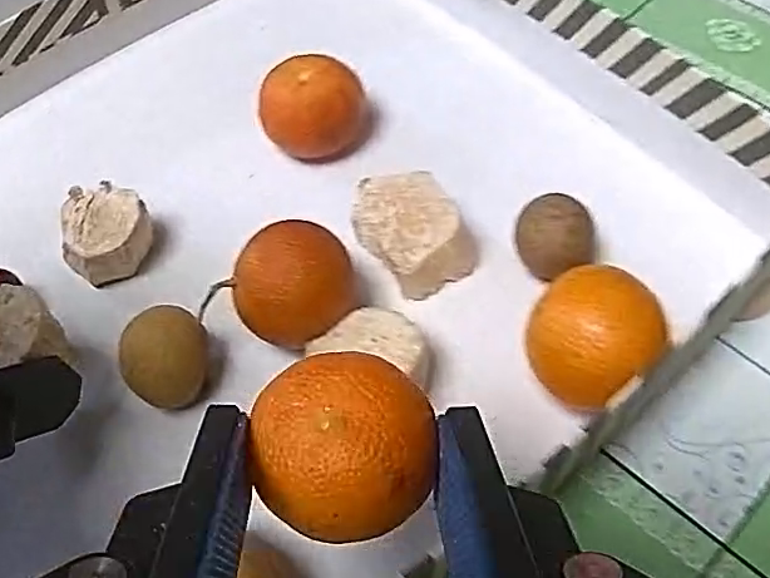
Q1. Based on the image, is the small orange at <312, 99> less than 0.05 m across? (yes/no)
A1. Yes.

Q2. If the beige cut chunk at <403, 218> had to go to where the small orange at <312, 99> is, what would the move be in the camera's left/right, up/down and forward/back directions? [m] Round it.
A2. 0.02 left, 0.03 up, 0.02 forward

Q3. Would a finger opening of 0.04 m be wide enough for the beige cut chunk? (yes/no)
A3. Yes.

